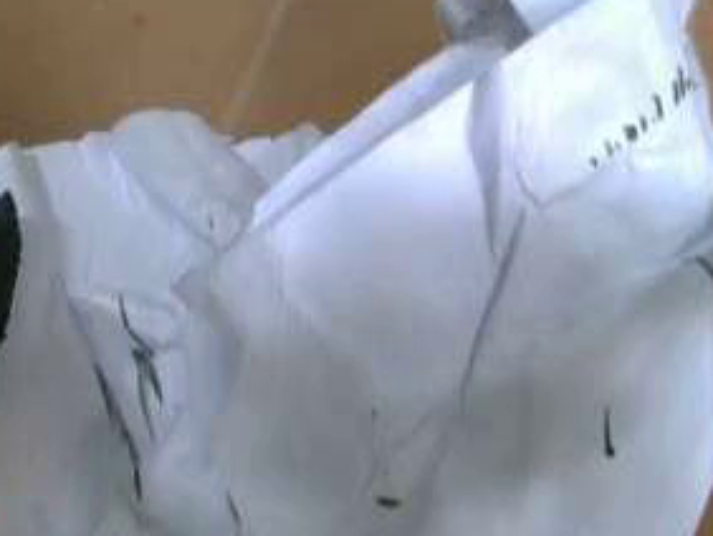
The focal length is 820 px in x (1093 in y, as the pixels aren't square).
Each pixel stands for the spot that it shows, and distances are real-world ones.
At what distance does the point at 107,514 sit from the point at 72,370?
0.019 m

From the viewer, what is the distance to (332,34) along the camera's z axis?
0.744 feet

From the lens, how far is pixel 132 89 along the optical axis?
22.7cm

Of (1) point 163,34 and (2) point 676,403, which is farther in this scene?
(1) point 163,34

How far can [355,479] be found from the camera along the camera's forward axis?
11.9 cm

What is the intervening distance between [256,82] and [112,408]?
11.3 cm

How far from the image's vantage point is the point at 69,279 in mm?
122

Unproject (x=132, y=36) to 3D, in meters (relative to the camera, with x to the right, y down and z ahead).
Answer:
(-0.067, -0.051, 0.235)

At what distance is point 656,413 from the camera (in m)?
0.122

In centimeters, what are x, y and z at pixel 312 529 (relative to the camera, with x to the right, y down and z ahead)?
(-0.7, 2.9, 12.0)

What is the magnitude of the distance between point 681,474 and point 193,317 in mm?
74

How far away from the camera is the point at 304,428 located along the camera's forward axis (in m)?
0.118

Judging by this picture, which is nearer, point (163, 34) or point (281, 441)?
point (281, 441)

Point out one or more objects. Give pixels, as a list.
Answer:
- crumpled tissue (365, 365)

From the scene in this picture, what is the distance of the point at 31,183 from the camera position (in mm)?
120

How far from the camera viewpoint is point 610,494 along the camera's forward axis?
0.403 ft
